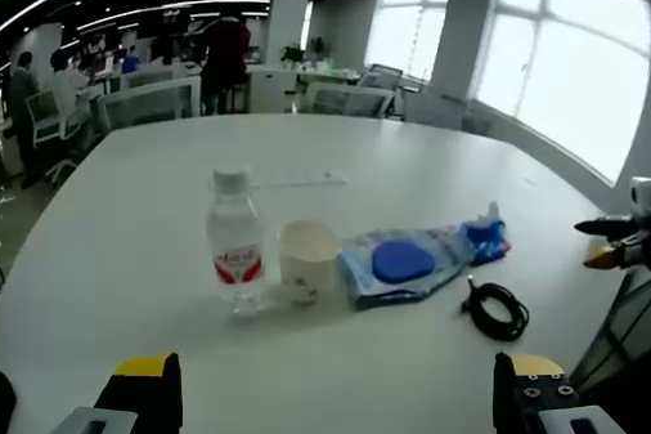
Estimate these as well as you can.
Determine whether the paper cup @ x=309, y=247 is wider than 30mm. (Y/N)
Y

Before I go further, how long is the paper cup @ x=309, y=247? Reply in plain English.
I'd guess 99mm.

Please identify which of the blue disc @ x=398, y=260 and the paper cup @ x=309, y=247 is nearest the camera. Reply in plain English.
The closer one is the paper cup.

